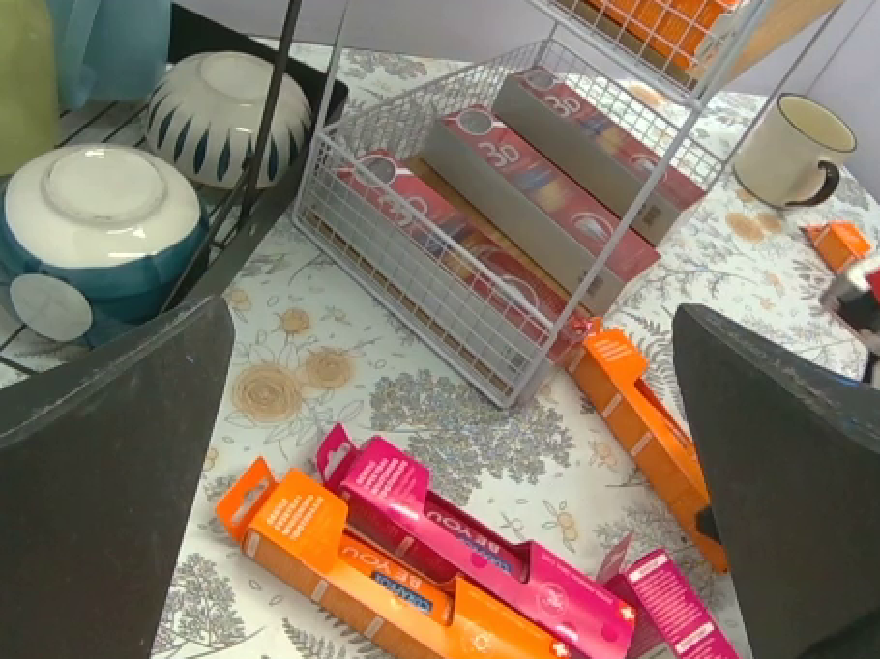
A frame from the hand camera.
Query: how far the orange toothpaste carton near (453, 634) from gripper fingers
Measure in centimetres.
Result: 24.9 centimeters
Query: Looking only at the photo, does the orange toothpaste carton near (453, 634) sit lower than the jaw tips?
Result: yes
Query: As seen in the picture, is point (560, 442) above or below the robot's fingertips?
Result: below
